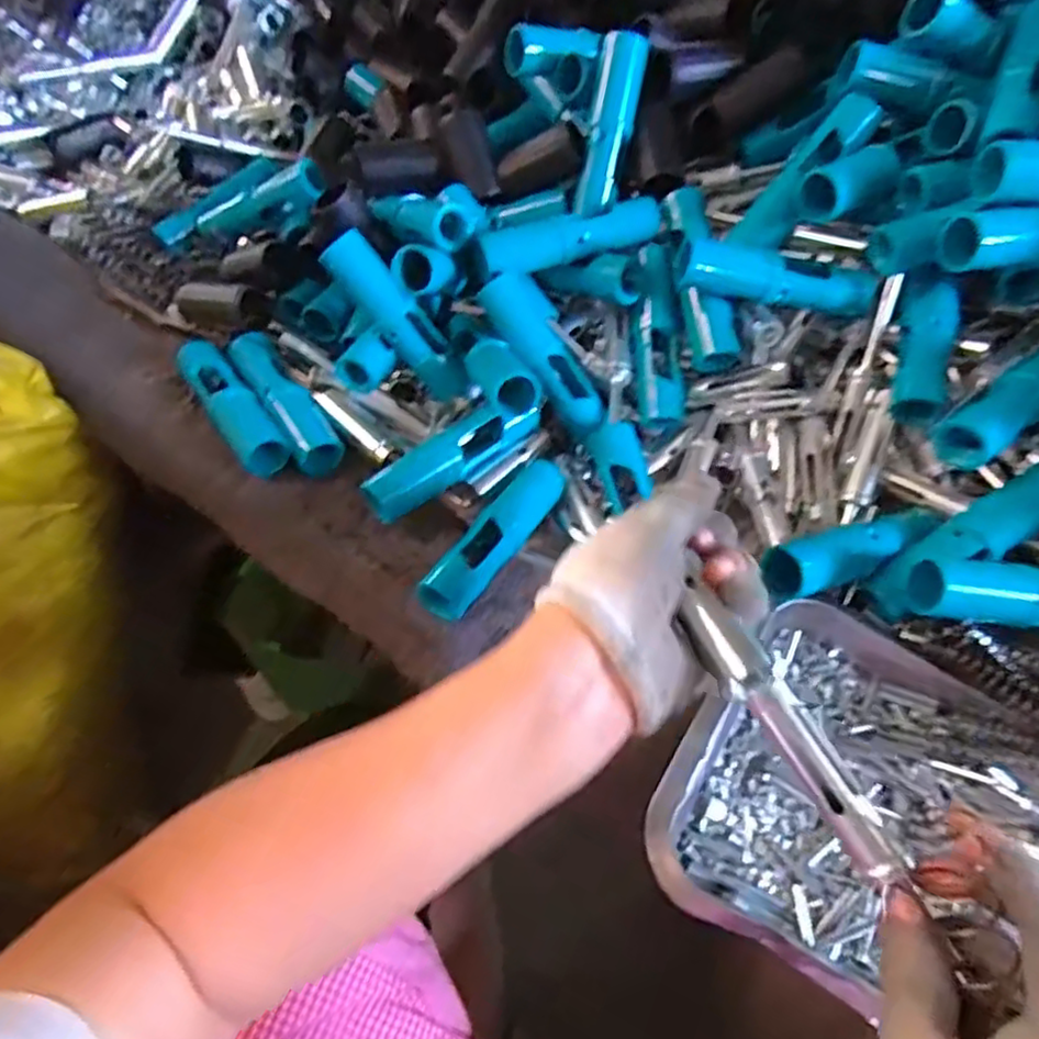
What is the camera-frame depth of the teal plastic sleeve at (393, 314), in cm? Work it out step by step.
Opposite edges: (334, 241), (462, 394)
Real size across the view ≈ 13.0 cm
Size in pixels = √((462 - 334)² + (394 - 241)²) = 199 px
Focal length ≈ 710 px
Distance from the camera = focal length × real size / size in pixels = 710 × 13.0 / 199 = 46.4 cm
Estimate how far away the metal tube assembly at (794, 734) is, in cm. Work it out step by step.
Opposite edges: (685, 590), (907, 882)
Real size across the view ≈ 13.7 cm
Size in pixels = √((907 - 685)² + (882 - 590)²) = 367 px
Distance from the camera = focal length × real size / size in pixels = 710 × 13.7 / 367 = 26.5 cm
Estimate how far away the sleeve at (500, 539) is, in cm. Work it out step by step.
Opposite edges: (557, 465), (430, 612)
Real size across the view ≈ 11.7 cm
Size in pixels = √((557 - 430)² + (612 - 465)²) = 194 px
Distance from the camera = focal length × real size / size in pixels = 710 × 11.7 / 194 = 42.8 cm
